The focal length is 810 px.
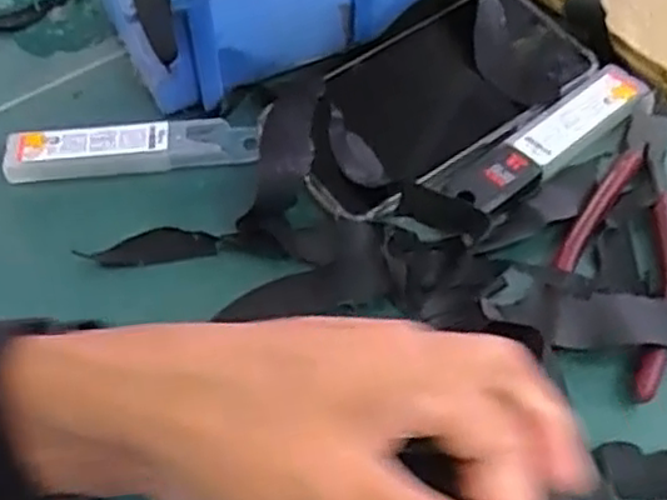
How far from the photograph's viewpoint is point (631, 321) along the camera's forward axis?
33.6cm

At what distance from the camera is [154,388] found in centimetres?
19.8

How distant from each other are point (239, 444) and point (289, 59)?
28.2 cm

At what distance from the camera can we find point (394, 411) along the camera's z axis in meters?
0.214

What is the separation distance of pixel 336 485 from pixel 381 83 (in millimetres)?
274

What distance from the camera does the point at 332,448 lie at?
0.200m

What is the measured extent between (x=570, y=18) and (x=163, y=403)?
333mm

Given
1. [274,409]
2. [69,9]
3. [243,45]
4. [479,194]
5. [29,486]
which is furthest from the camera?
[69,9]

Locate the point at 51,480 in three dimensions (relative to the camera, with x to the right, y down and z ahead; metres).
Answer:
(-0.077, 0.063, 0.218)

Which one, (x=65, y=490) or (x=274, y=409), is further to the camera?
(x=65, y=490)

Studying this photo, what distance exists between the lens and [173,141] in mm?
401

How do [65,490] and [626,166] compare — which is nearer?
[65,490]

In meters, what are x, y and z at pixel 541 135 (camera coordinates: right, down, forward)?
(0.100, -0.055, 0.399)

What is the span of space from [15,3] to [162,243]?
21.7cm

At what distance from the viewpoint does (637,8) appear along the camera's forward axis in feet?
1.432

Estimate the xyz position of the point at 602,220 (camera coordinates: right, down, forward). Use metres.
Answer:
(0.121, -0.013, 0.375)

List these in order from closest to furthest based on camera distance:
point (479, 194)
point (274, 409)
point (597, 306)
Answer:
point (274, 409), point (597, 306), point (479, 194)

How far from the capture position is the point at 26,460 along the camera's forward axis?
0.701ft

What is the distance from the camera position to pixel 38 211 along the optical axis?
0.403m

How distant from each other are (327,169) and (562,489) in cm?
19.1

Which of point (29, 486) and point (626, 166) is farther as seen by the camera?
point (626, 166)

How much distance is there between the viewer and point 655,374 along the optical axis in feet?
1.067

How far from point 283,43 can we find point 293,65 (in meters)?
0.018
